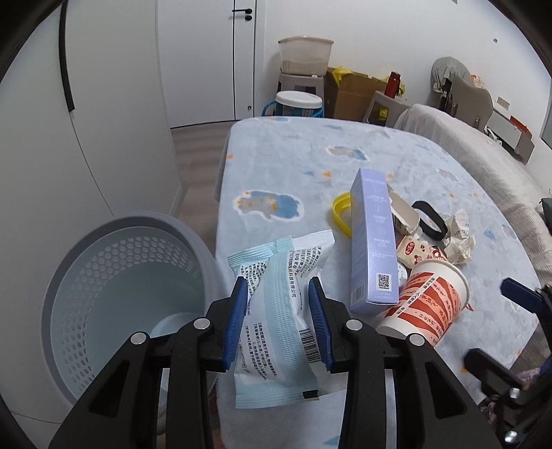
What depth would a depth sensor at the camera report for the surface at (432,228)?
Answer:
26.9 cm.
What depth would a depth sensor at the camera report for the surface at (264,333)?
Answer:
10.1 cm.
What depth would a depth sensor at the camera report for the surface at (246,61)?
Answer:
121.6 cm.
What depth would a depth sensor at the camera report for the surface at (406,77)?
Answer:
125.3 cm.
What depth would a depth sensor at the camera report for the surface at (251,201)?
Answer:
28.0 cm.
